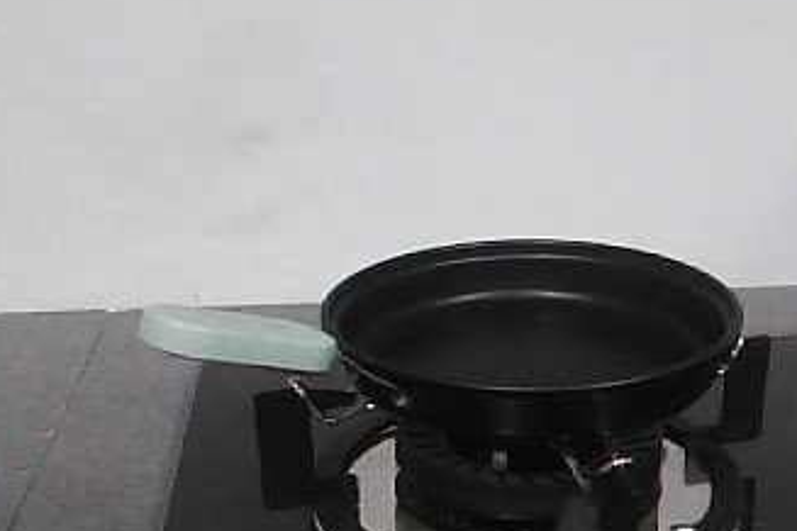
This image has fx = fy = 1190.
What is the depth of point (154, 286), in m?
0.712
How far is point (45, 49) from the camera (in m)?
0.645
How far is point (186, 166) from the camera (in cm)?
68.6
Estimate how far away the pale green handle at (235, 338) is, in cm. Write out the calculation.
True size: about 6.3 cm
Endpoints: (139, 325), (335, 352)
Size in the image = sqrt((335 - 139)^2 + (352 - 325)^2) = 198 px
Distance = focal length * true size / size in the image = 1190 * 6.3 / 198 = 37.9 cm
